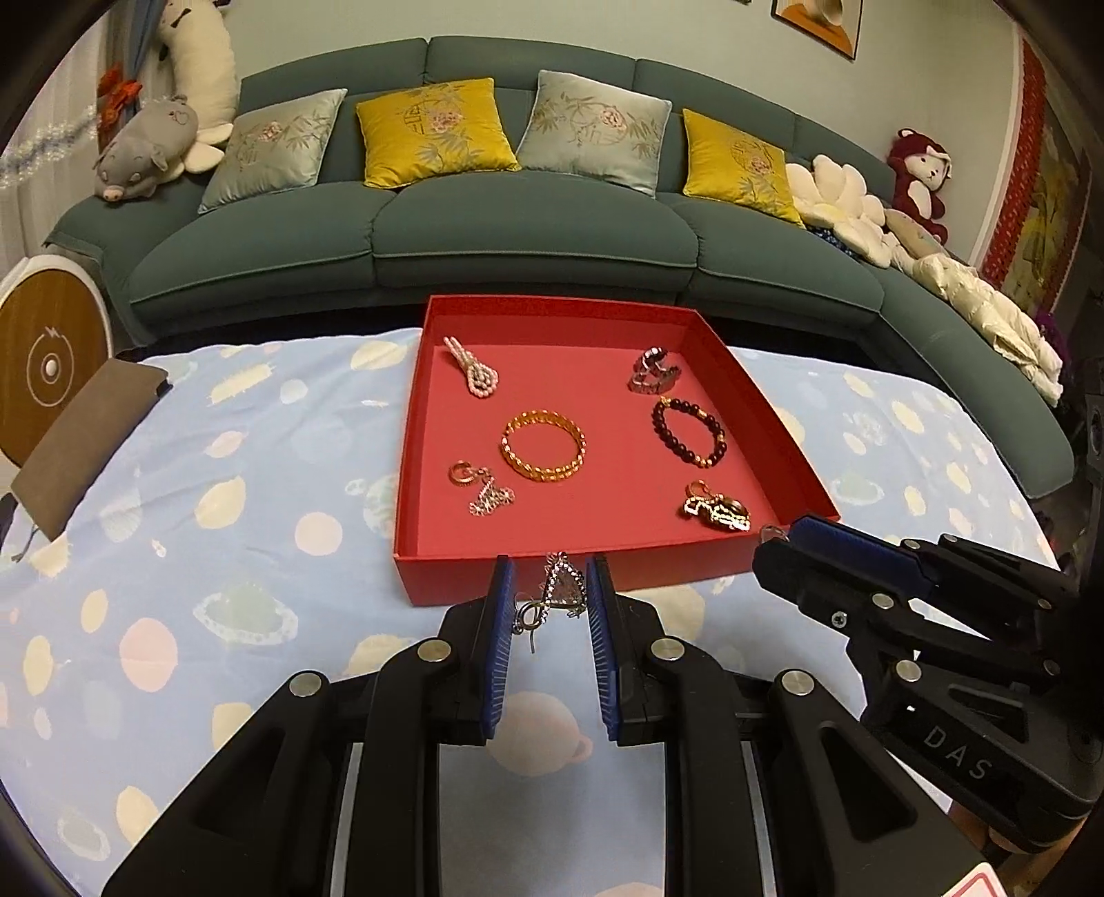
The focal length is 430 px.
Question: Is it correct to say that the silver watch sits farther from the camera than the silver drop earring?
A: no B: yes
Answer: B

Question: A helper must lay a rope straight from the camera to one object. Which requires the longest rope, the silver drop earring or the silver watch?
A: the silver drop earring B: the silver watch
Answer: B

